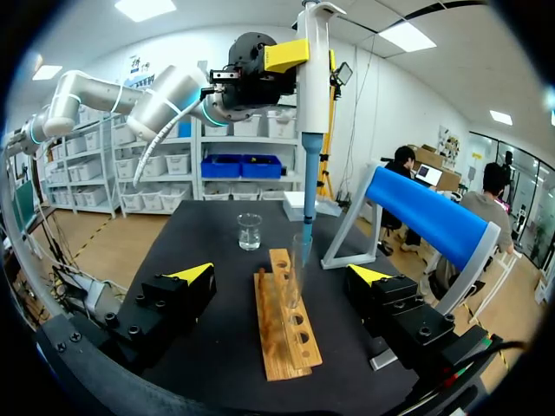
The spot at pixel column 271, row 336 is farther from the camera than the rack near column 286, row 333 by 1.6 inches.
From the camera's viewpoint, the closer of the pipette near column 310, row 95 and the spot at pixel column 408, row 117 is the pipette near column 310, row 95.
The depth of the test tube near column 297, row 268 is 8.0 inches.
The distance between the lens and the spot at pixel column 399, row 158 is 59.2 inches.
From the pipette near column 310, row 95 to the rack near column 286, row 333 it is 10.4 inches.
For the spot at pixel column 282, row 234 versus the spot at pixel column 189, row 345, closer to the camera is the spot at pixel column 189, row 345.
As the crow flies, the spot at pixel column 408, row 117 to the test tube near column 297, row 268 is 141.3 inches.
The distance from the spot at pixel column 282, row 234 to the spot at pixel column 347, row 122 is 93.4 inches.
